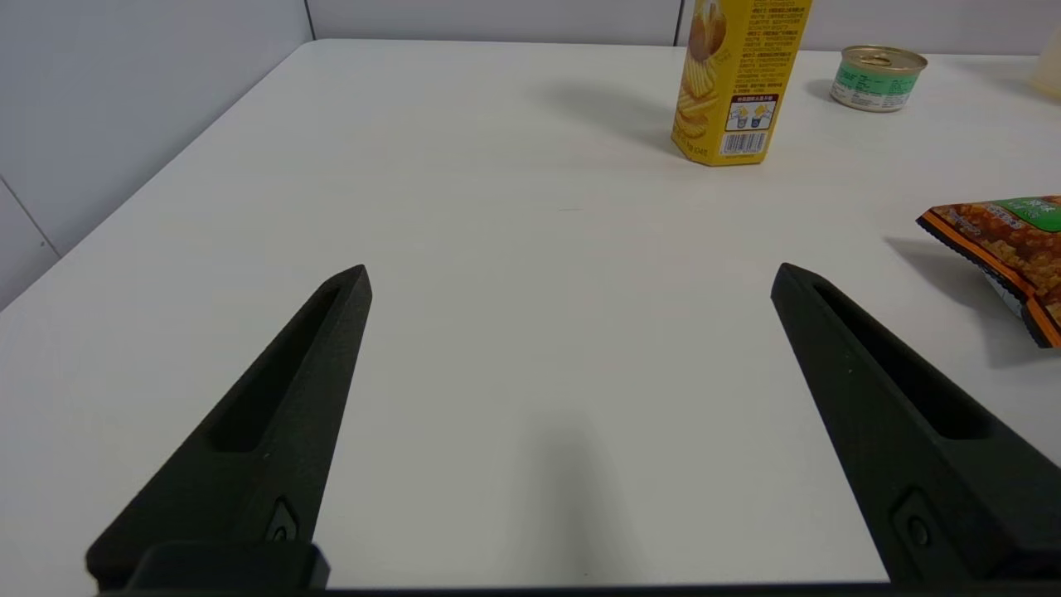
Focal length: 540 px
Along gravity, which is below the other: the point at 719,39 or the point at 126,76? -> It's the point at 126,76.
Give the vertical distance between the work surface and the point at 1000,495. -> It's 11.6 cm up.
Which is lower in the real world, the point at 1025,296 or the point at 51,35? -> It's the point at 1025,296.
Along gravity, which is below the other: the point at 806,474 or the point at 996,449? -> The point at 806,474 is lower.
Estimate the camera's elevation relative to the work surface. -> It's 17.7 cm up.
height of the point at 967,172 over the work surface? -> It's 0.0 cm up.
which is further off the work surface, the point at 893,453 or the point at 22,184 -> It's the point at 893,453.
